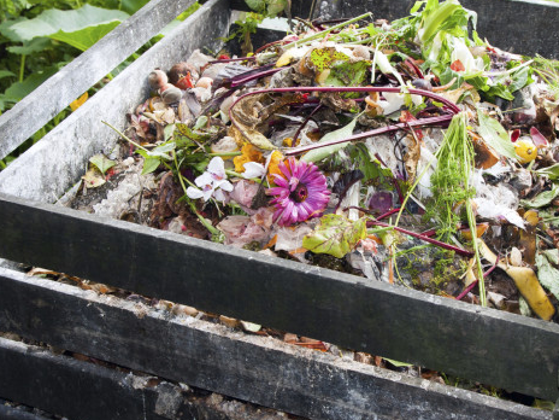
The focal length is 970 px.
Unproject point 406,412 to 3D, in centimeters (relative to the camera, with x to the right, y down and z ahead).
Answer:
(26, 42, 197)

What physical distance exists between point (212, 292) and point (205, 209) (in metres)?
0.54

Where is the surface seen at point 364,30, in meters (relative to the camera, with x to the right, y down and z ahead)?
(0.24, -0.50, 2.74)

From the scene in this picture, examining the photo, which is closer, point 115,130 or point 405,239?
point 405,239

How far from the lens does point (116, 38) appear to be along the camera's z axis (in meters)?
2.90

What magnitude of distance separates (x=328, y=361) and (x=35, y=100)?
1.10 metres

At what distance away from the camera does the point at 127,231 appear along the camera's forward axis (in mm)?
2064

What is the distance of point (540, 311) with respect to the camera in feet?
7.31

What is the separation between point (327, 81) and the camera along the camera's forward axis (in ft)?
8.36

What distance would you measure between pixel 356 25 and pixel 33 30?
131 cm

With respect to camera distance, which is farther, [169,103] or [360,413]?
[169,103]

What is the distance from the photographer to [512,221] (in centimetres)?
235

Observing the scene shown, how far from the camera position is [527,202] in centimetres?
252

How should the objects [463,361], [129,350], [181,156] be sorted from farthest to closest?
[181,156]
[129,350]
[463,361]

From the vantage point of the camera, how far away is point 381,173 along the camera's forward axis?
241cm

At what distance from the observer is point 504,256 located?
7.71 feet

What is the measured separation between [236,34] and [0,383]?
1539 mm

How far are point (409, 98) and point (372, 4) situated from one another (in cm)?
105

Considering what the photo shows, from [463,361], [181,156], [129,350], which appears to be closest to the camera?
[463,361]

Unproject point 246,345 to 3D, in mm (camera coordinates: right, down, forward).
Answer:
(-71, 291, 2084)

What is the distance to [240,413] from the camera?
215 cm

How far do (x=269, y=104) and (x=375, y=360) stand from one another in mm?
761
